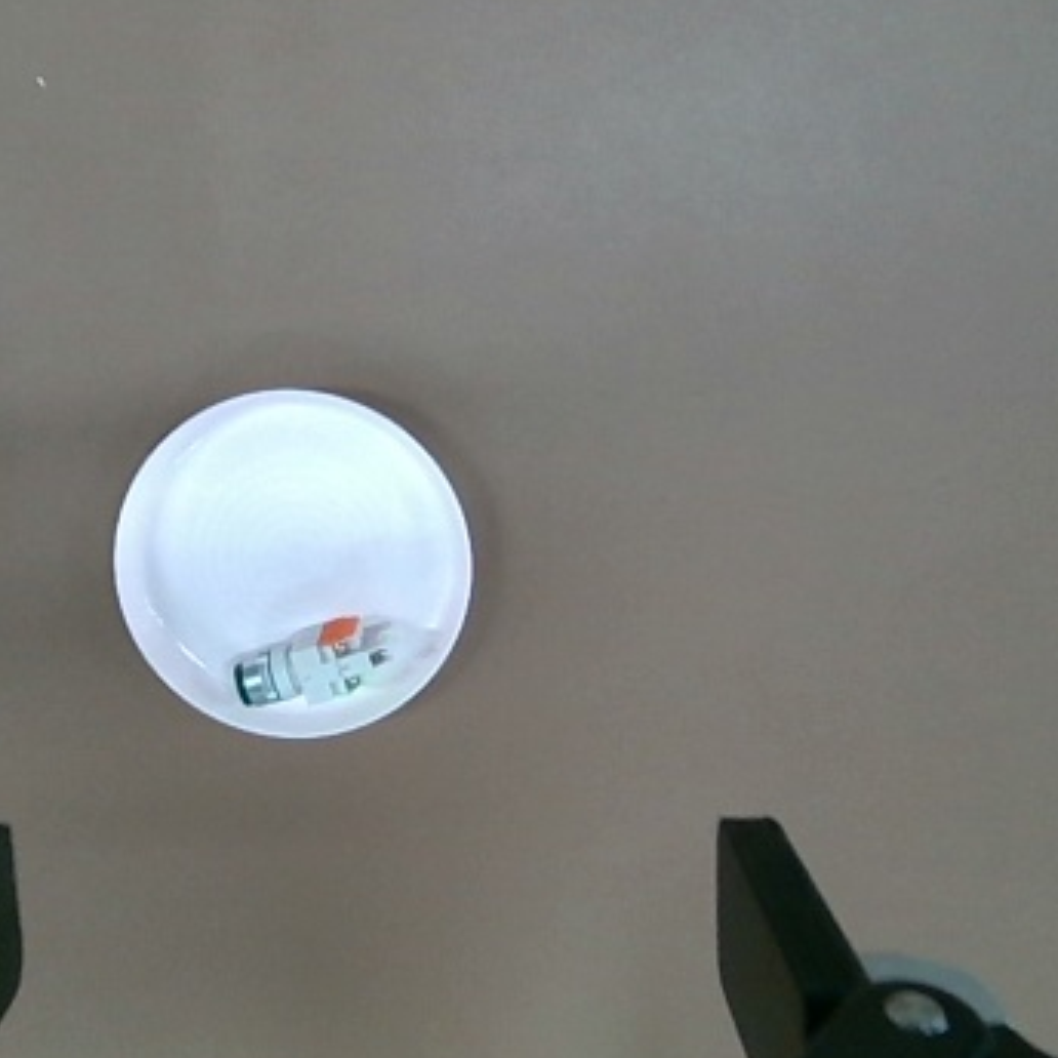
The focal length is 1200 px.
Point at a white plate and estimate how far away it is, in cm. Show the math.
Position in the image: (293, 512)
Opposite edges: (115, 564), (469, 564)
Size in pixels = 469 - 115 = 354 px
Physical size ≈ 18.3 cm
Depth = focal length · physical size / size in pixels = 1200 · 18.3 / 354 = 62.0 cm
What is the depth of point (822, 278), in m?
0.60
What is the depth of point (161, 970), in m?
0.67
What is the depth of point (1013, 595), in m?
0.62
